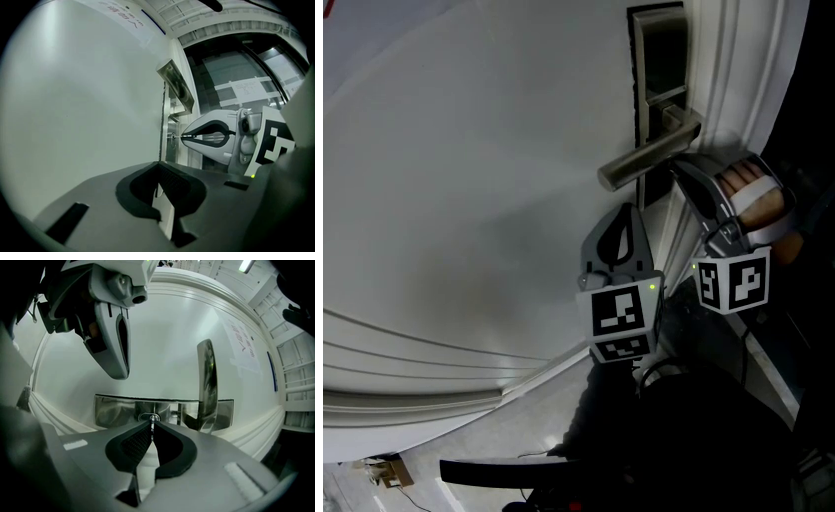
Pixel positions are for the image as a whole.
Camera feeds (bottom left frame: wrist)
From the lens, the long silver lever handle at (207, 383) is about 8.2 centimeters away.
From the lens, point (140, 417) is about 12.4 centimeters away.
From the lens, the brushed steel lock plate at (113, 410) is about 13.0 centimeters away.
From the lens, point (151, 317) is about 17.3 centimeters away.
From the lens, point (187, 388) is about 14.5 centimeters away.
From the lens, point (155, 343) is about 16.0 centimeters away.
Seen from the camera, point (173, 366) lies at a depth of 15.2 centimeters.
